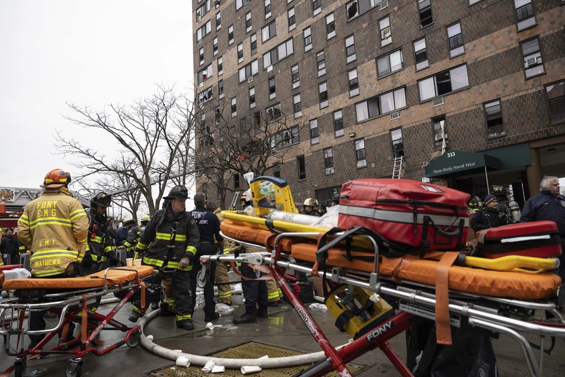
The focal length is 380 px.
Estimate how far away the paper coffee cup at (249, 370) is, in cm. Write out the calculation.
Endpoints: (240, 370), (261, 369)
Real span ≈ 20.9 cm
Apparent span = √((261 - 240)² + (370 - 369)²) = 21 px
Distance = focal length · real span / apparent span = 380 · 20.9 / 21 = 378.2 cm
